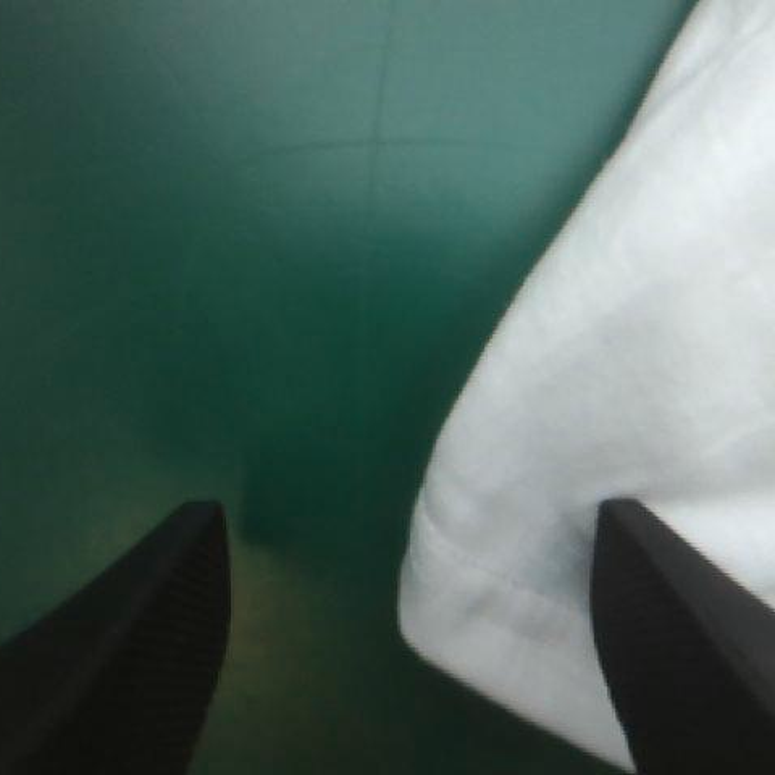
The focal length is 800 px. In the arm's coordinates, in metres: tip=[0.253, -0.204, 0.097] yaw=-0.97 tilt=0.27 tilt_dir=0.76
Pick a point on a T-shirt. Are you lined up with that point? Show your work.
T-shirt: at (706, 357)
Spot straight below the gripper: (420, 542)
Error right in the image: about 0.042 m
Error up in the image: about 0.029 m
Image right, in the arm's axes = (cos(yaw), sin(yaw)) = (cos(-0.97), sin(-0.97)) = (0.565, -0.825)
Image up, in the arm's axes = (-sin(yaw), cos(yaw)) = (0.825, 0.565)
Move = error right * image right + error up * image up = 0.042 * (0.565, -0.825) + 0.029 * (0.825, 0.565) = (0.048, -0.018) m
New position = tip + move = (0.253, -0.204) + (0.048, -0.018) = (0.301, -0.222) m
Distance to move = sqrt(0.048^2 + (-0.018)^2) = 0.051 m
Lined up (within 0.02 m)? 0.051 >= 0.02, so no
